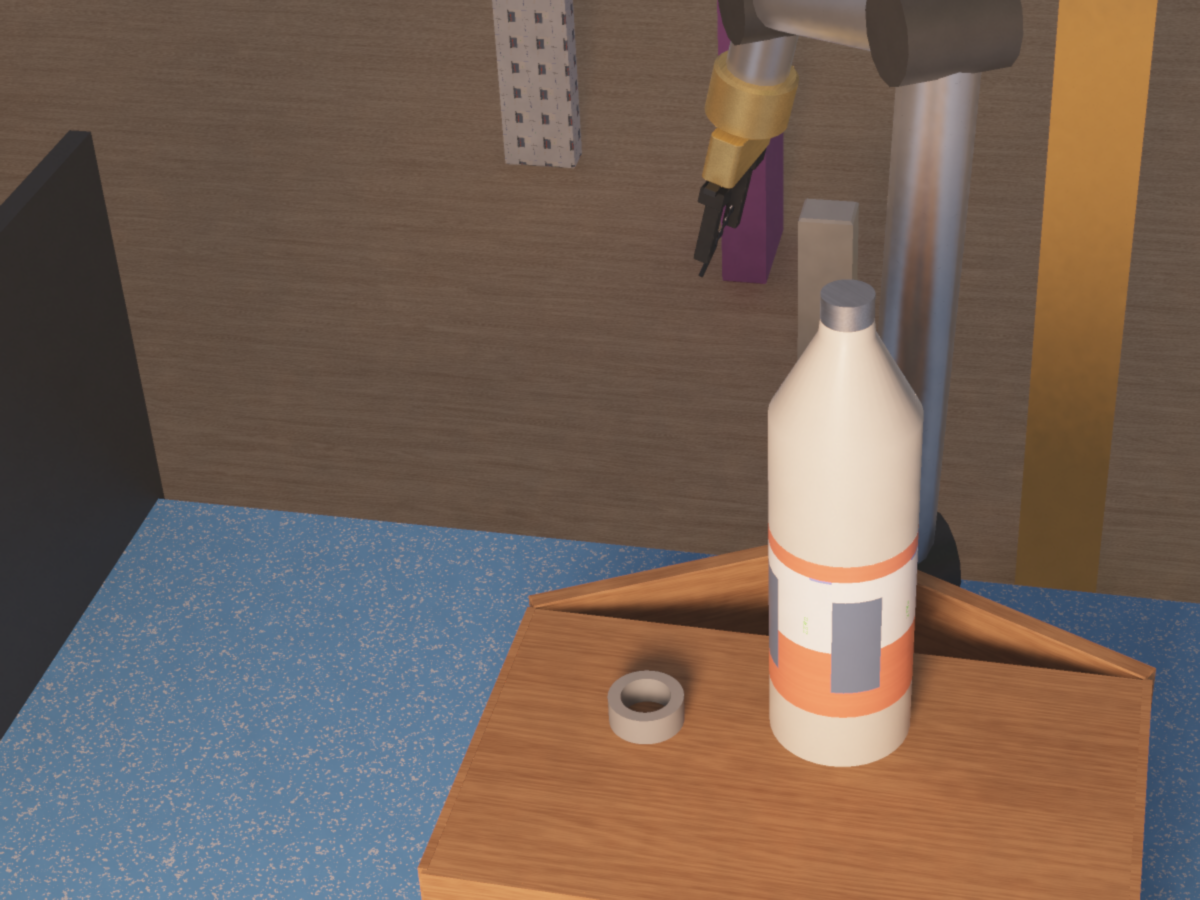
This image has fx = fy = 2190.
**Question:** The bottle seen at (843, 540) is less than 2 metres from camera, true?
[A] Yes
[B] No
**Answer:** A

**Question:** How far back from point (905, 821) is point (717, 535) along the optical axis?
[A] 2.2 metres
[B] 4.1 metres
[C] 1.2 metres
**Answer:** A

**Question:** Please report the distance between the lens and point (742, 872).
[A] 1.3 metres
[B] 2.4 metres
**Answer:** A

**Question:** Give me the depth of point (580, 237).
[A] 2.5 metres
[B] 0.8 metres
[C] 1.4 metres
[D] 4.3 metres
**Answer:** D

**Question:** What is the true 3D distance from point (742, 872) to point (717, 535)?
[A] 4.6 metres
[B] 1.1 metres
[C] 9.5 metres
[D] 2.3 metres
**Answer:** D

